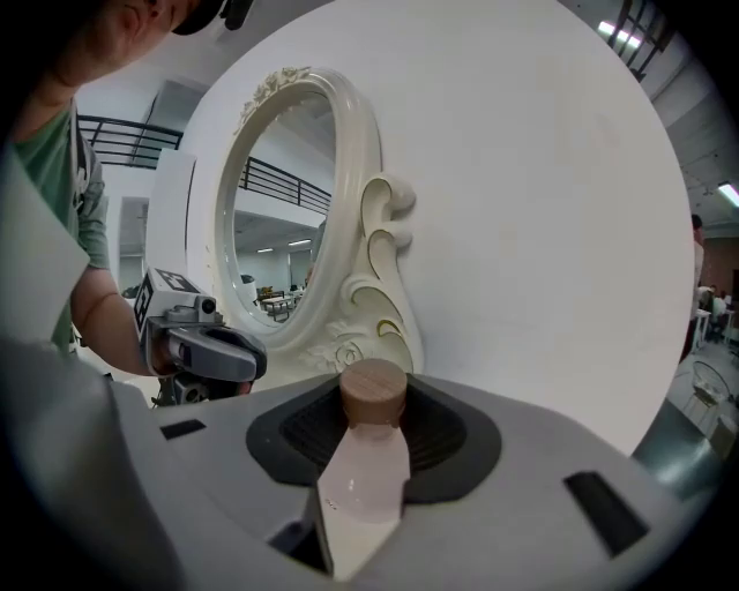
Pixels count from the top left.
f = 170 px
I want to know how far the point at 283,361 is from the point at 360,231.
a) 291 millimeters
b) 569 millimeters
a
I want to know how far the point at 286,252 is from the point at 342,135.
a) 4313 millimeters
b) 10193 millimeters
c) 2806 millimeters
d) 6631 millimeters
a
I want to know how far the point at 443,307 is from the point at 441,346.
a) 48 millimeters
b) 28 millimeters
a
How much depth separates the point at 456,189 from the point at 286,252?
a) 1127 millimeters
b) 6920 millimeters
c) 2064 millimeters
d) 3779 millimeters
d
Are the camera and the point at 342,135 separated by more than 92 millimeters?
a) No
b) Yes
b
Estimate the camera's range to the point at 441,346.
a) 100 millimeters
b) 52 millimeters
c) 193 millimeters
c
